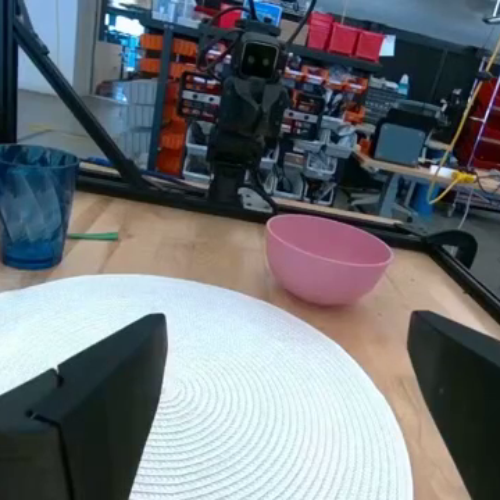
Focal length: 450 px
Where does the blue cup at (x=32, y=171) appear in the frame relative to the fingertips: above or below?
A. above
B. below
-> A
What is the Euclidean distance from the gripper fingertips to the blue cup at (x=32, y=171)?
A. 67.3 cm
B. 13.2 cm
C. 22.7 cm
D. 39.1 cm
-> D
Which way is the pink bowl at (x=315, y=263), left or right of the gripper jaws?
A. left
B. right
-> B
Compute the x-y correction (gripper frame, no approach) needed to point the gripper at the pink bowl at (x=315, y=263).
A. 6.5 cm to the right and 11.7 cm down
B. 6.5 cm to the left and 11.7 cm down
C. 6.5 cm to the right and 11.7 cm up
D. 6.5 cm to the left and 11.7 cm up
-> A
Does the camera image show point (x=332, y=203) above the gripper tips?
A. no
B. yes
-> B
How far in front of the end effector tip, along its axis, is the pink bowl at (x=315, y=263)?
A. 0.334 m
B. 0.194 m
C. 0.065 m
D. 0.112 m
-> A
